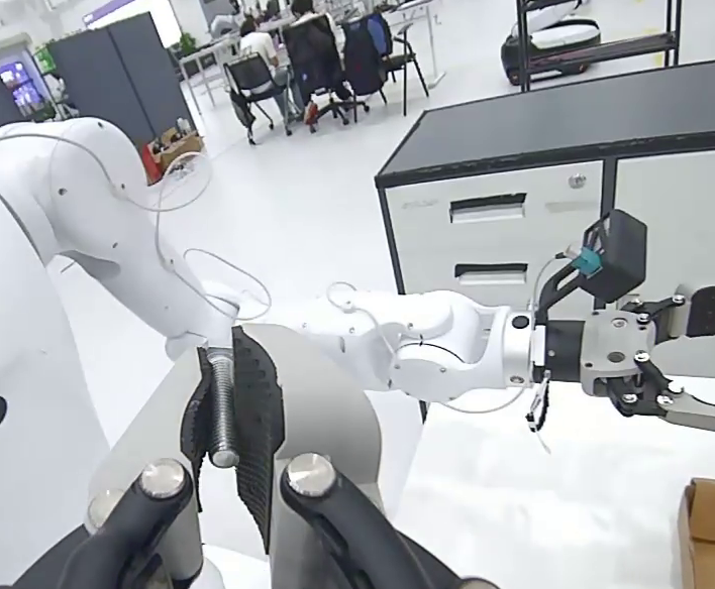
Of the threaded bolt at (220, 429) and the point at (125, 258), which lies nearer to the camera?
the threaded bolt at (220, 429)
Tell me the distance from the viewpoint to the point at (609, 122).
about 836 mm
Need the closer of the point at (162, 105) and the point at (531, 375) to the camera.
the point at (531, 375)
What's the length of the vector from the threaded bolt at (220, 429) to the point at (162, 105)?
about 4809 mm
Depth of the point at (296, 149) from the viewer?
about 4302 mm
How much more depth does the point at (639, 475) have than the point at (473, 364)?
about 121 mm
